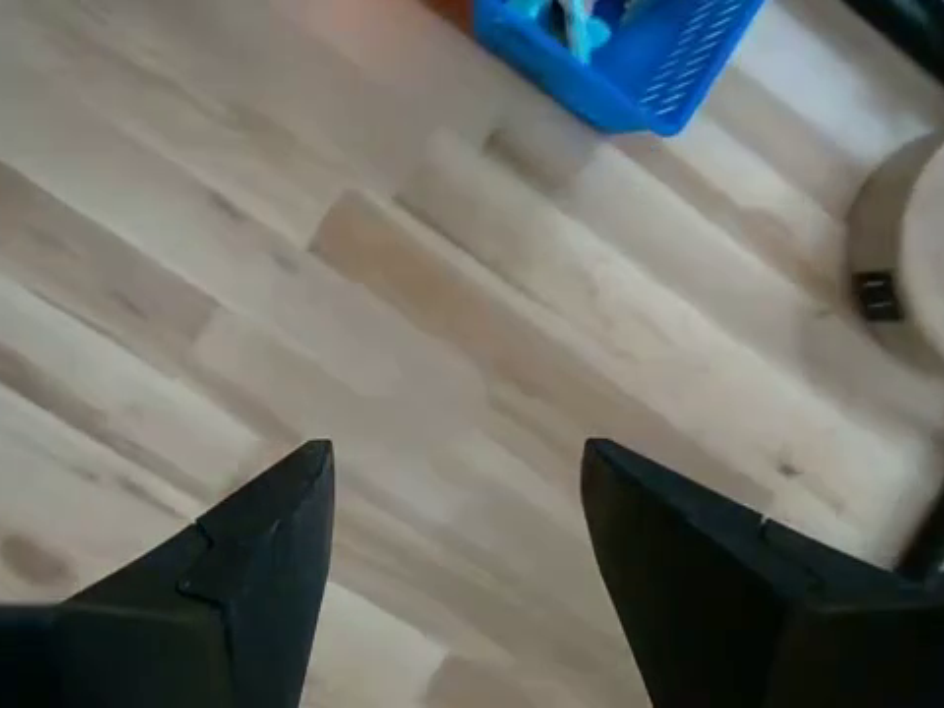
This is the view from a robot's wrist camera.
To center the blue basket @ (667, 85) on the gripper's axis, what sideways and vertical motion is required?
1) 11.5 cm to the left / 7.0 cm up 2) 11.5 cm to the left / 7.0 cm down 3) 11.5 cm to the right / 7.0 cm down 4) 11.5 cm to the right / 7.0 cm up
4)
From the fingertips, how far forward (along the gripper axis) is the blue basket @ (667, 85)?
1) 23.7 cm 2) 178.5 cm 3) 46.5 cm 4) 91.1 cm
1)
